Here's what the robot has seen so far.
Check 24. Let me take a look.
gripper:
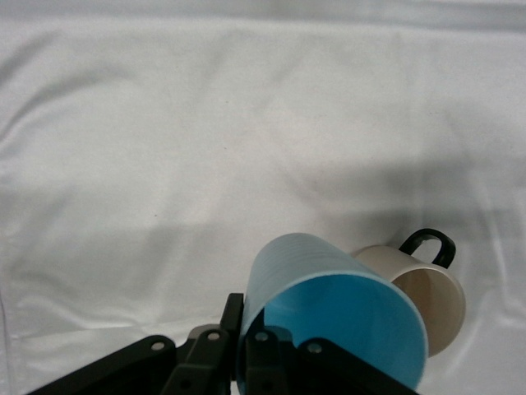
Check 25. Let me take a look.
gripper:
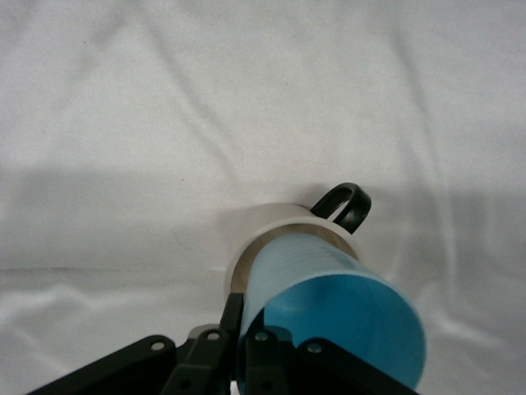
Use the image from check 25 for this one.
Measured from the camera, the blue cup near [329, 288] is 20.3cm away.
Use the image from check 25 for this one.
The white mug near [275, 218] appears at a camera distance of 21.2cm.
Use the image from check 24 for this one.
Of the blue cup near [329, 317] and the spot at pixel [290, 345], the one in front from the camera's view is the spot at pixel [290, 345].
